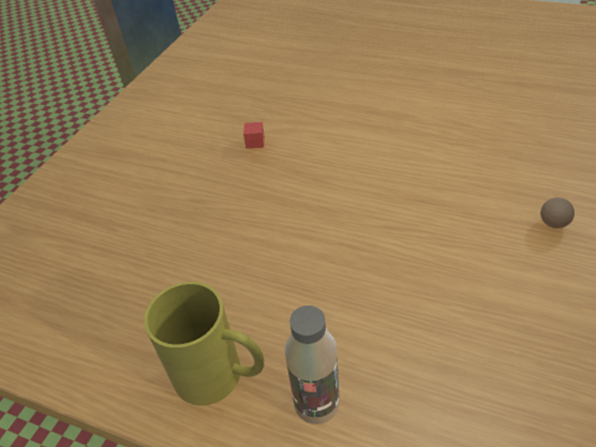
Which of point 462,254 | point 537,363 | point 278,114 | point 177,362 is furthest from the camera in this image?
point 278,114

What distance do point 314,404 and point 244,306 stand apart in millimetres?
175

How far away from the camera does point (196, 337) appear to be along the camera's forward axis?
0.612m

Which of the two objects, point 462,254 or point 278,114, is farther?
point 278,114

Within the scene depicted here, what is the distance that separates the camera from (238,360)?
593mm

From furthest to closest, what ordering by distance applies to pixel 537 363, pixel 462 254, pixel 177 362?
pixel 462 254 → pixel 537 363 → pixel 177 362

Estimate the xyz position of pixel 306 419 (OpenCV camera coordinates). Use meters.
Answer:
(0.008, 0.195, 0.554)

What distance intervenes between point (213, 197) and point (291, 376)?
0.360m

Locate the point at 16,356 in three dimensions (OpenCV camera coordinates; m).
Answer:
(-0.322, 0.152, 0.638)

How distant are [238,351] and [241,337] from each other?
0.108m

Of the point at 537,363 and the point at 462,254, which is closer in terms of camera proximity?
the point at 537,363

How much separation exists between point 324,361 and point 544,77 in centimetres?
72.3

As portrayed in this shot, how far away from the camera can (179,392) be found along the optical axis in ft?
1.882

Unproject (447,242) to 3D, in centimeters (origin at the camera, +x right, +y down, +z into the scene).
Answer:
(19.2, 2.5, 70.6)

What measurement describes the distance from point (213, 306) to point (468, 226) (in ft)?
1.174

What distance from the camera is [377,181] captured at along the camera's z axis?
797 mm

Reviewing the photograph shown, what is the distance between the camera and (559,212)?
2.238 feet

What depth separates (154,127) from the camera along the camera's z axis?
934mm

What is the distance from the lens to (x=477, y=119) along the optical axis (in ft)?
2.891

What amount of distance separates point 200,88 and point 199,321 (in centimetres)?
54.8

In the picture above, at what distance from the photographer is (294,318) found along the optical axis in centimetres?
46.7

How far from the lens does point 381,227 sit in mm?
733
